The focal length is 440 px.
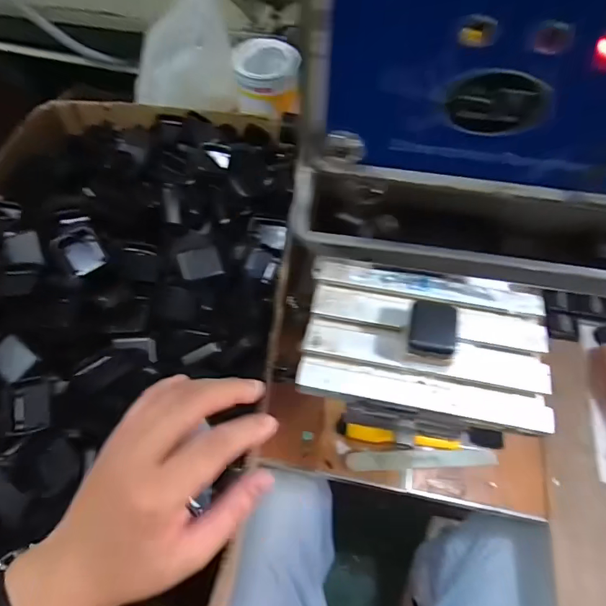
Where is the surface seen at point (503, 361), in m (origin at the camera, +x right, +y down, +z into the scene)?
(0.166, 0.049, 0.362)

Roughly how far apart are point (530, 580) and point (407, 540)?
672mm

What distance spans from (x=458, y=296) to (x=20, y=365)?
394 mm

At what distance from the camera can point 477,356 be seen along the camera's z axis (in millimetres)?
364

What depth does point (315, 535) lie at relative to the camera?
21.78 inches

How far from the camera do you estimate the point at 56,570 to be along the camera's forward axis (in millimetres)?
252

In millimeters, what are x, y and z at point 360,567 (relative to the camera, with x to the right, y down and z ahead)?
(135, 626, 1035)

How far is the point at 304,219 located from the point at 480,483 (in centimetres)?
48.4

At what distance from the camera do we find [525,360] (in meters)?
0.361

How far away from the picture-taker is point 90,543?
25.3cm

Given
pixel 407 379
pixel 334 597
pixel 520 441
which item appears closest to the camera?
pixel 407 379

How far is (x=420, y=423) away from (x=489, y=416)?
0.078m

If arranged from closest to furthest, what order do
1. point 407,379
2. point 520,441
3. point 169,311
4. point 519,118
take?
point 519,118 → point 407,379 → point 169,311 → point 520,441

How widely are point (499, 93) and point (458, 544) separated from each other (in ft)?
2.263

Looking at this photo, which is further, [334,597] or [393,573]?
[393,573]

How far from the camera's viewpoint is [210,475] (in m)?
0.260

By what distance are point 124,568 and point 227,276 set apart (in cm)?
28.4

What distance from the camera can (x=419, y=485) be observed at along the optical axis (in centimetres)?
50.9

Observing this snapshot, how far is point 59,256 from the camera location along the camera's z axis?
1.432ft

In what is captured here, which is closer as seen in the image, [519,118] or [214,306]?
[519,118]

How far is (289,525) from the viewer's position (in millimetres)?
515

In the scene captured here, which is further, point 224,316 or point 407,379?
point 224,316

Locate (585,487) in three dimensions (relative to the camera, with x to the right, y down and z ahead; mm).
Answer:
(325, 211, 502)
